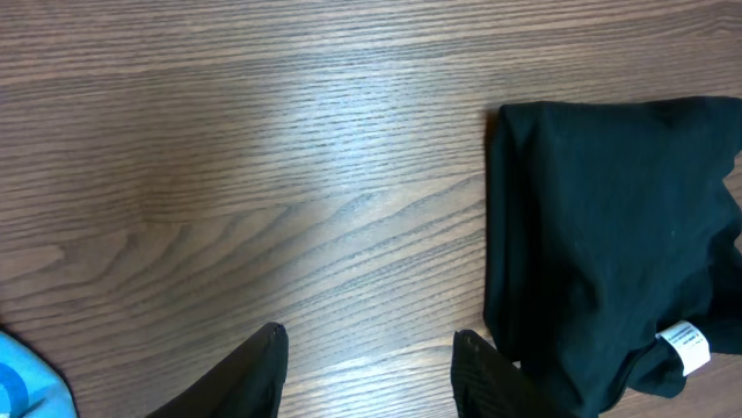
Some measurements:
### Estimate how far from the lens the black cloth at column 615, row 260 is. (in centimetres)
25.3 cm

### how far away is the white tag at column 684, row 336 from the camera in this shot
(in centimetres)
26.8 cm

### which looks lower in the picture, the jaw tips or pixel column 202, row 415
Pixel column 202, row 415

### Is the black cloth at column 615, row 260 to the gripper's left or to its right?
Right

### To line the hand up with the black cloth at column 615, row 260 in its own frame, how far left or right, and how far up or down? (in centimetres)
16.5 cm to the right / 7.0 cm down

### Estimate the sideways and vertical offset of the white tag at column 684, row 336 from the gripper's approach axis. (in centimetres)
22.5 cm to the right / 12.7 cm down

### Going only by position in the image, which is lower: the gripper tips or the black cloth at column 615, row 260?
The gripper tips

